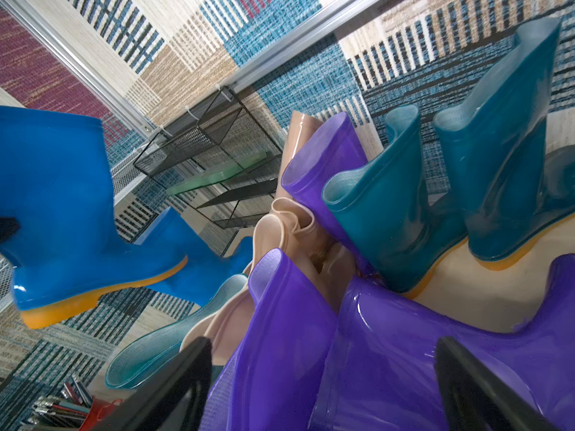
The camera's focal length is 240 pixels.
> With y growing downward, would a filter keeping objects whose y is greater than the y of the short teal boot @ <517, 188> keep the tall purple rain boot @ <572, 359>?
Yes
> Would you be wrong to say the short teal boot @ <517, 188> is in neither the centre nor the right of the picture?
Yes
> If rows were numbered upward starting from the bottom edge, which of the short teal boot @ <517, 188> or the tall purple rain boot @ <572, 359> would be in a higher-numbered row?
The short teal boot
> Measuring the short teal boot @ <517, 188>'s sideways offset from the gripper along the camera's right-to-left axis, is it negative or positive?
Negative
